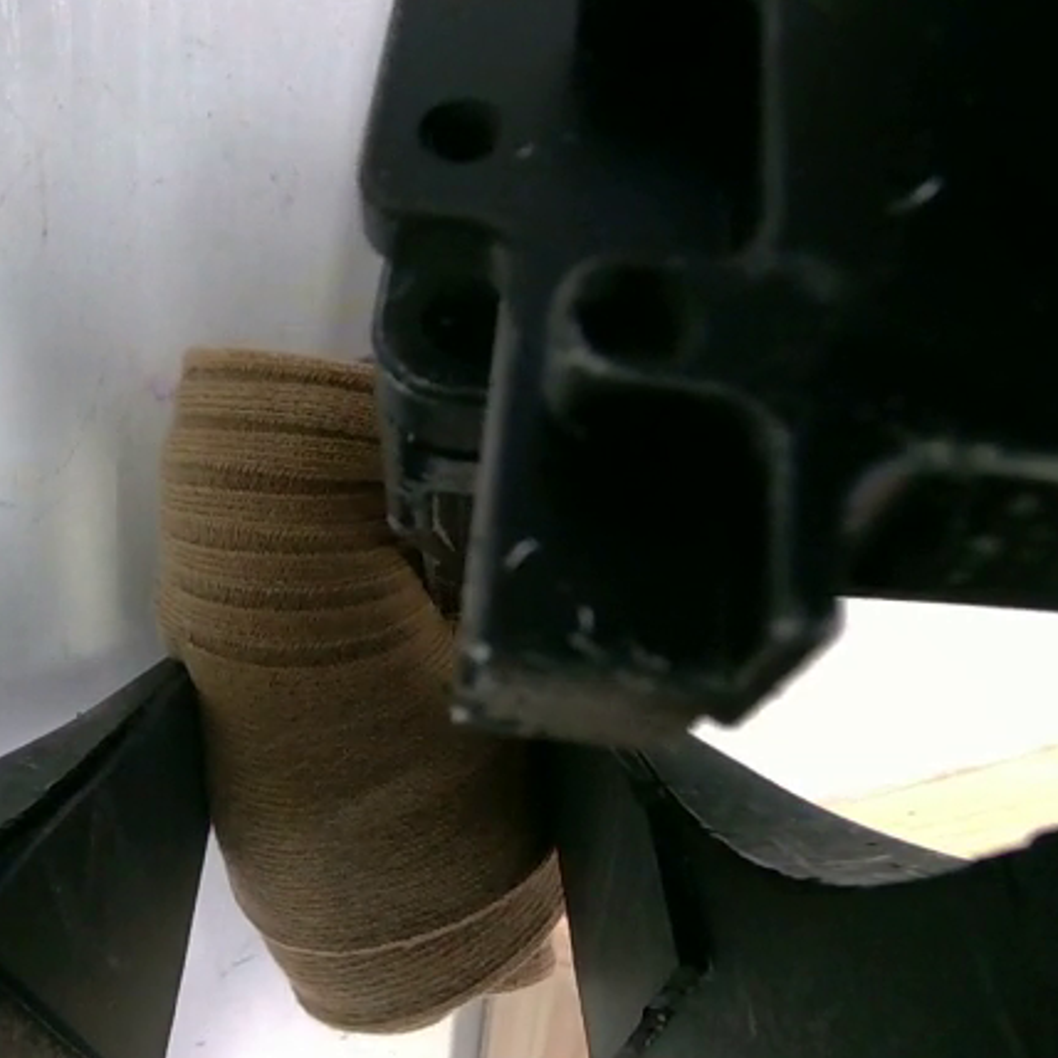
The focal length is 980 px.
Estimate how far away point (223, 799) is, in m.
0.13
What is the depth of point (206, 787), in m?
0.13
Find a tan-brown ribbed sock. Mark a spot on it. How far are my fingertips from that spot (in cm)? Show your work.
Where the fingertips would meet: at (378, 657), depth ≈ 14.9 cm
Tan-brown ribbed sock: at (379, 826), depth ≈ 12.1 cm
Forward = object depth - fingertip depth = 12.1 - 14.9 = -2.8 cm
Right of the fingertips ≈ 0.1 cm
Down from the fingertips ≈ 1.8 cm
Distance = sqrt(forward^2 + right^2 + down^2) = sqrt((-2.8)^2 + 0.1^2 + 1.8^2) = 3.3 cm
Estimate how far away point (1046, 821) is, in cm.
22.8
